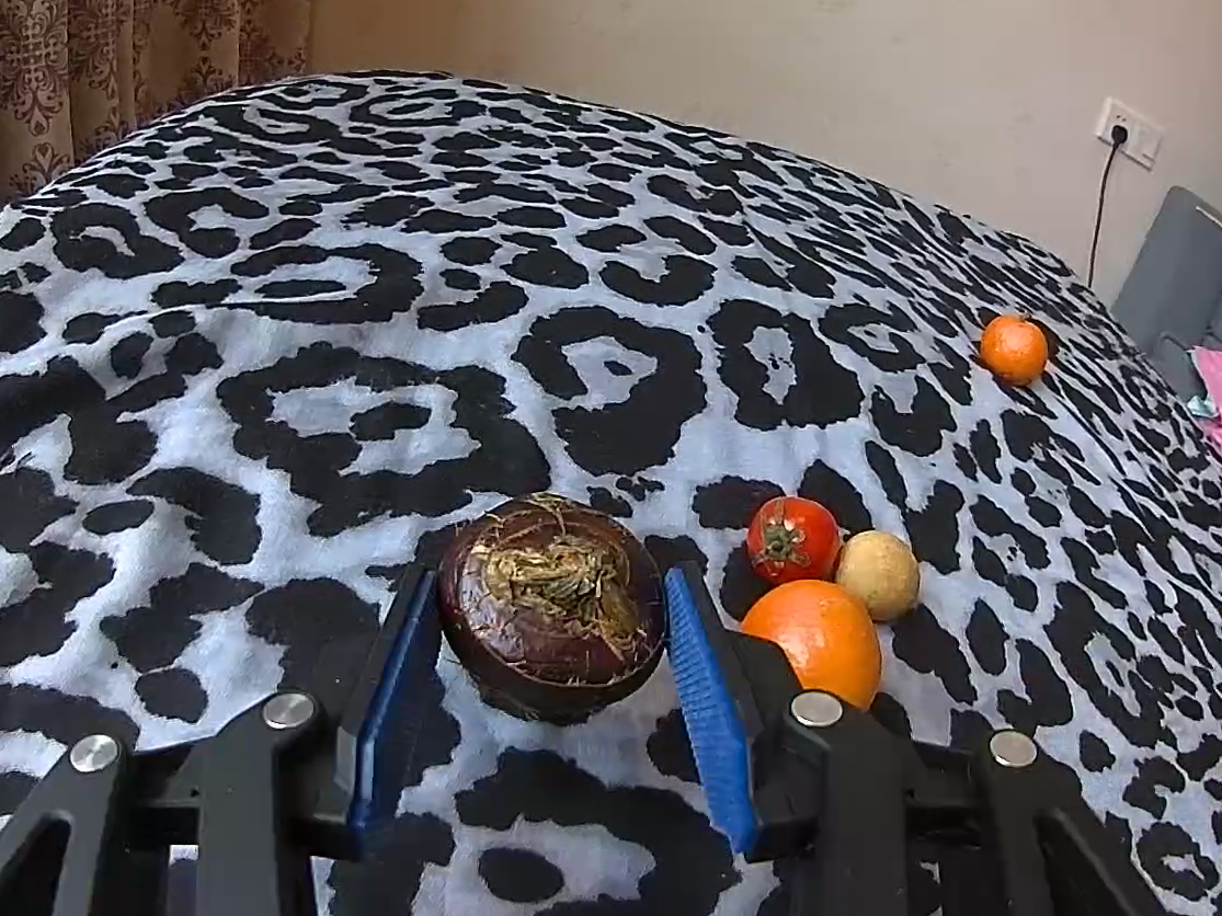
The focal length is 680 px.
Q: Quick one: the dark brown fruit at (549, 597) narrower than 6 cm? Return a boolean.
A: True
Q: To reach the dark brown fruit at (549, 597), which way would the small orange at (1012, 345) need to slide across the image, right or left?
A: Left.
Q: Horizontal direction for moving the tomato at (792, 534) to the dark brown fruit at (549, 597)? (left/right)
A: Left.
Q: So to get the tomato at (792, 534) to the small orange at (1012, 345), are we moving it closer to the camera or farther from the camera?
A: Farther.
